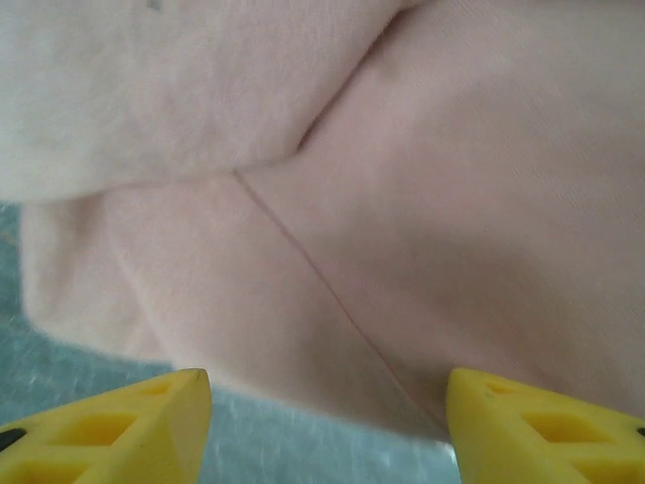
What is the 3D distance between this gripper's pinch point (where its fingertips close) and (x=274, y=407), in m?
0.07

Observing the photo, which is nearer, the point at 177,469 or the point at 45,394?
the point at 177,469

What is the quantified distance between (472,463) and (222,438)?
117 mm

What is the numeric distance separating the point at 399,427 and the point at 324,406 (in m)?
0.02

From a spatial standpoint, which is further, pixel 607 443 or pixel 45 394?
pixel 45 394

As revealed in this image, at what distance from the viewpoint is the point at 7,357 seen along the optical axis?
8.30 inches

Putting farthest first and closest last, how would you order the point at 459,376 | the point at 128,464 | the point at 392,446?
the point at 392,446, the point at 459,376, the point at 128,464

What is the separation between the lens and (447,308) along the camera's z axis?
4.07 inches

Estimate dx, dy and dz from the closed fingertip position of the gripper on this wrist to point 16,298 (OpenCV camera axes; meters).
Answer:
(-0.166, -0.003, 0.116)

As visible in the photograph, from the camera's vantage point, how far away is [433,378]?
0.10m

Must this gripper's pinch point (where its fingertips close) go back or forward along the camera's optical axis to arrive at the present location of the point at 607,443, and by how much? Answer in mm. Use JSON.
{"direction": "back", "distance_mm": 33}

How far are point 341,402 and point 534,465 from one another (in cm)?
5.9

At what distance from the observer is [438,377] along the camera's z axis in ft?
0.34

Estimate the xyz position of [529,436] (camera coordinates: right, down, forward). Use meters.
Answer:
(0.032, 0.031, 0.062)

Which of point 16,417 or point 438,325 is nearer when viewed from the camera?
point 438,325

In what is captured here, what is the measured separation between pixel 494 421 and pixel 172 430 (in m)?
0.06

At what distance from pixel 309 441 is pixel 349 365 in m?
0.06

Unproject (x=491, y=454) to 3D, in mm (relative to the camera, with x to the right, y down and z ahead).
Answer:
(30, 39, 70)

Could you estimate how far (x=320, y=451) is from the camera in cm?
14.7

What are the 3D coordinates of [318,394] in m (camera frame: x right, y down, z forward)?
(-0.002, 0.043, 0.108)

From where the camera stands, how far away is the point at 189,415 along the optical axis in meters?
0.08

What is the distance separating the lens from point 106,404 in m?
0.07

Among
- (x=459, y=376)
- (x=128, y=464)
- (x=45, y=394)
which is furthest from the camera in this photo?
(x=45, y=394)

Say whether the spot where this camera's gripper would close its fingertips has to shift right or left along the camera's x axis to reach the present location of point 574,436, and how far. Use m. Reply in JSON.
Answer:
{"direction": "right", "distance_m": 0.043}

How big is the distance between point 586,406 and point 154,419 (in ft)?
0.25

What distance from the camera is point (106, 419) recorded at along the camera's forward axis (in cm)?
7.1

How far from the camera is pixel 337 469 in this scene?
0.14 m
